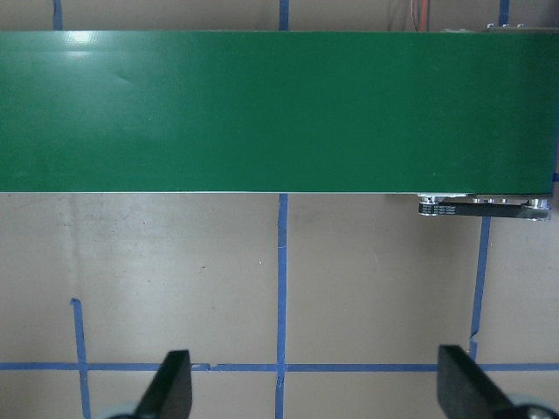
1. Check the photo: how much farther is the spot at pixel 249,248 than the spot at pixel 14,78?
a: 17 cm b: 11 cm
b: 11 cm
2. The spot at pixel 403,163 vs the spot at pixel 185,319: is the first one farther from the camera?
a: Yes b: No
b: No
3. How far away does the spot at pixel 31,374 sit from the point where this was shot?
a: 26 cm b: 50 cm
b: 50 cm
4. Tell me the distance between the spot at pixel 403,163 and the spot at pixel 31,374.
a: 51 cm b: 78 cm c: 33 cm
a: 51 cm
